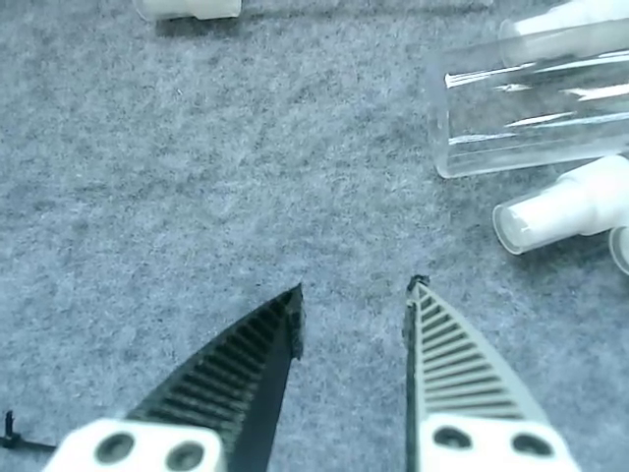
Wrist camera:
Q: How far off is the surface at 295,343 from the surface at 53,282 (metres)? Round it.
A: 0.12 metres
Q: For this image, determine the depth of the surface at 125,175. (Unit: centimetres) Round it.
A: 19 centimetres
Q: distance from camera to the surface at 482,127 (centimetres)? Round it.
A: 17 centimetres
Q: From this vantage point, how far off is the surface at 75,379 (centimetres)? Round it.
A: 18 centimetres
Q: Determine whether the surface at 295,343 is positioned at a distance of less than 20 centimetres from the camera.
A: Yes
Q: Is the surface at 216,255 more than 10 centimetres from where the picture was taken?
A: Yes
